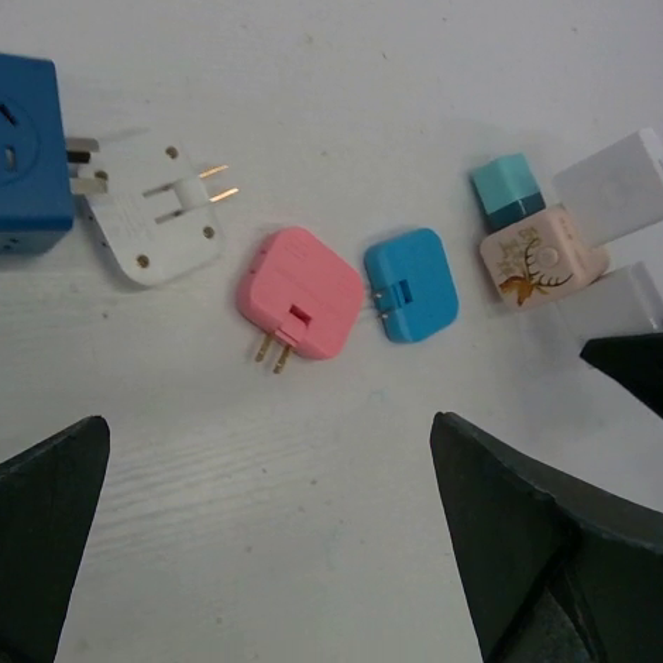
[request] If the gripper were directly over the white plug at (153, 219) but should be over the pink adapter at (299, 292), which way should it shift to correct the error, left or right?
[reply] right
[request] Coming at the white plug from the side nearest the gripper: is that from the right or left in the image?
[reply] right
